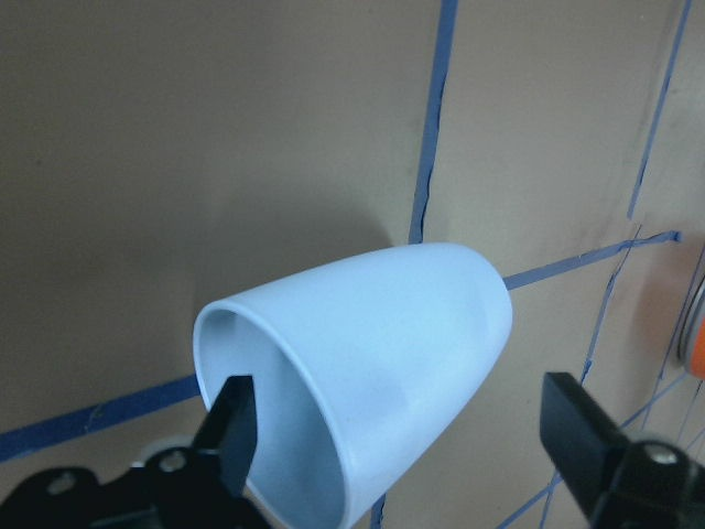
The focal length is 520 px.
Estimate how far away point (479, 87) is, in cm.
23.8
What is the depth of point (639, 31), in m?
0.318
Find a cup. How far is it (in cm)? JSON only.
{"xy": [366, 349], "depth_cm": 14.7}
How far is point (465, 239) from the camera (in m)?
0.270
